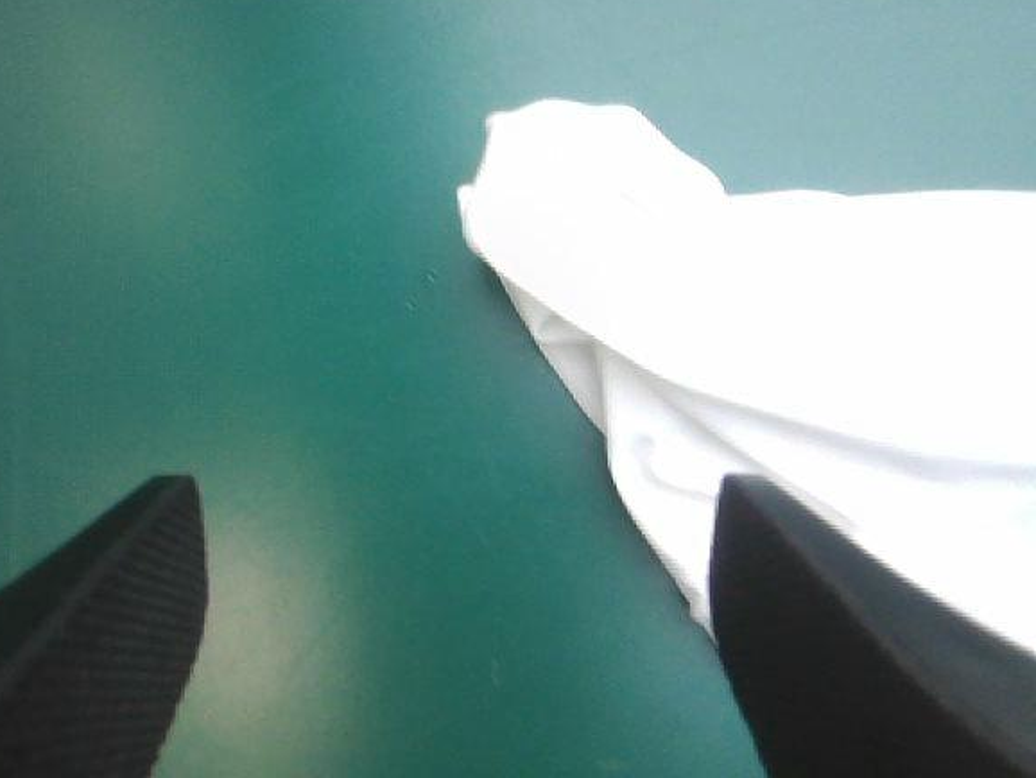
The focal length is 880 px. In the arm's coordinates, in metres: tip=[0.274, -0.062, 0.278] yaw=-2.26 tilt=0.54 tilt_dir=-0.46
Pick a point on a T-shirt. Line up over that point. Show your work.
T-shirt: at (787, 350)
Spot straight below the gripper: (537, 477)
Gap right in the image ≈ 0.089 m
Gap up in the image ≈ 0.042 m
Image right, in the arm's axes = (cos(yaw), sin(yaw)) = (cos(-2.26), sin(-2.26)) = (-0.636, -0.772)
Image up, in the arm's axes = (-sin(yaw), cos(yaw)) = (0.772, -0.636)
Move = gap right · image right + gap up · image up = 0.089 · (-0.636, -0.772) + 0.042 · (0.772, -0.636) = (-0.024, -0.095) m
New position = tip + move = (0.274, -0.062) + (-0.024, -0.095) = (0.250, -0.157) m
Distance to move = √((-0.024)² + (-0.095)²) = 0.098 m
Already lined up (within 0.02 m)? 0.098 ≥ 0.02, so no
